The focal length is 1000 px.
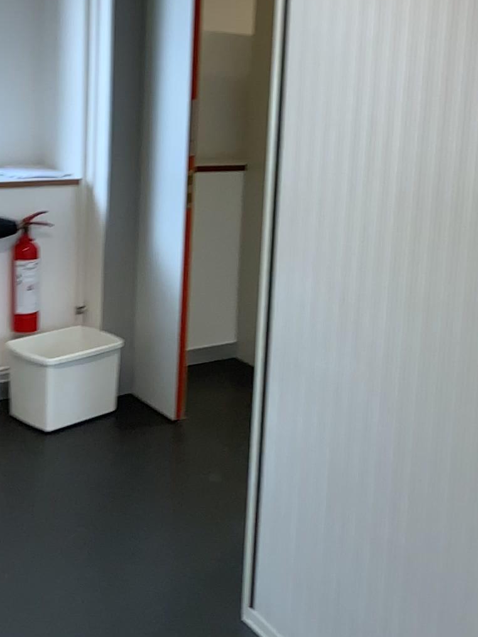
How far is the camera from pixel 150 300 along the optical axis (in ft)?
14.1

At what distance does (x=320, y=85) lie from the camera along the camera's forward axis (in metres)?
2.38

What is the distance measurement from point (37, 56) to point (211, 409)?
183 centimetres

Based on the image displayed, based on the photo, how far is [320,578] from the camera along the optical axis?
103 inches

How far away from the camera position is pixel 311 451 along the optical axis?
8.50ft

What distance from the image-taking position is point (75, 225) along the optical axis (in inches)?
178

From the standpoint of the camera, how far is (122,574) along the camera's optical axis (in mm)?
3154

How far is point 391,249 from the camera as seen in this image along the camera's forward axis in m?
2.22

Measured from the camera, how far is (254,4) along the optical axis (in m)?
4.57

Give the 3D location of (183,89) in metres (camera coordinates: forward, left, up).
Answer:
(3.99, 0.23, 0.92)

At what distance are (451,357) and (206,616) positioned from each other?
4.14 feet

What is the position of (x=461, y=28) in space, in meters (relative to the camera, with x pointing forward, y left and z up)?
(1.94, -0.45, 0.58)

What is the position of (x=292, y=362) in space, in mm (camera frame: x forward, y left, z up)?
(2627, -138, -112)

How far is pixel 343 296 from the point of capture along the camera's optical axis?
2393mm
